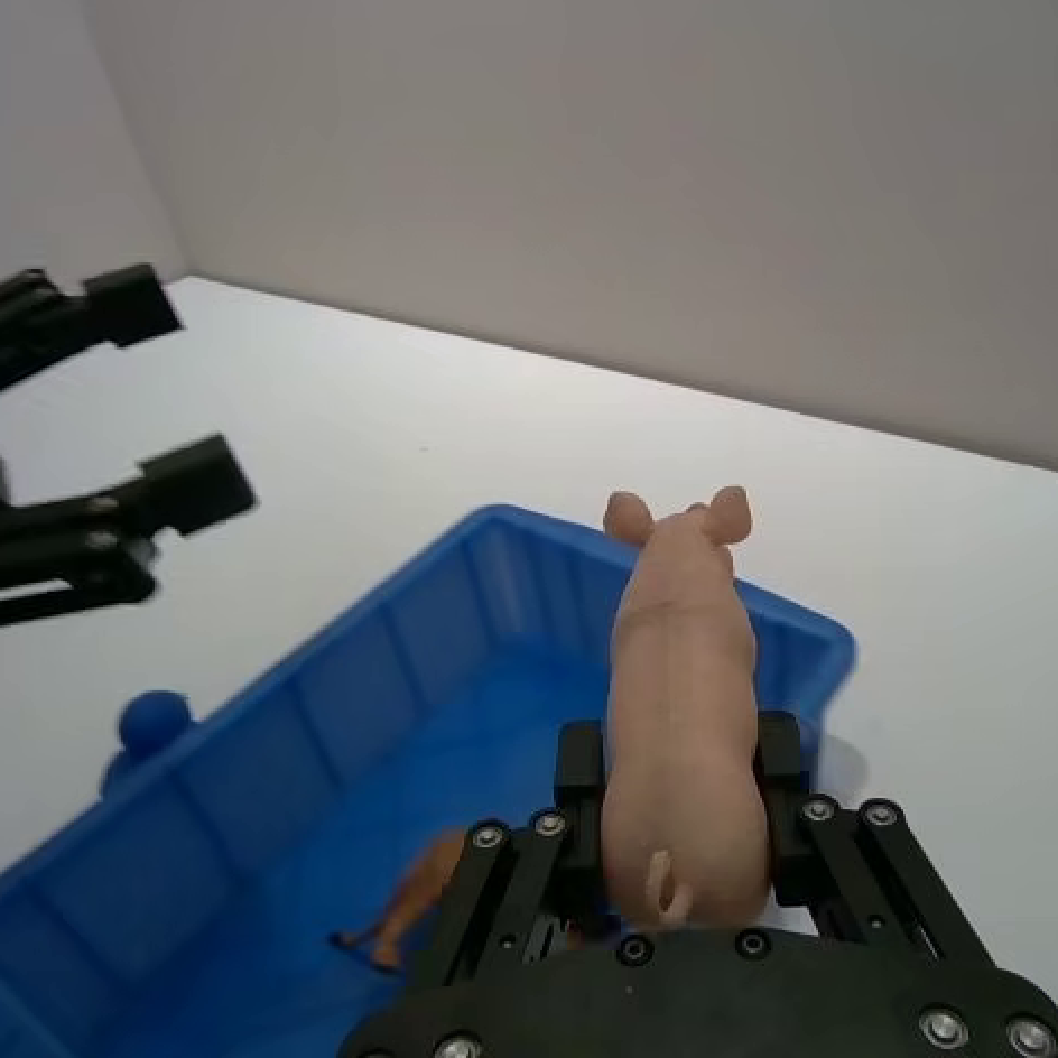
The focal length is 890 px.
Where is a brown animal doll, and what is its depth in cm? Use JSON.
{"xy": [684, 817], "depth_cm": 14.5}
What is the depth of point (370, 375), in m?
0.655
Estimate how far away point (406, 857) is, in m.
0.330
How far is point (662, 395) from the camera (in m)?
0.595
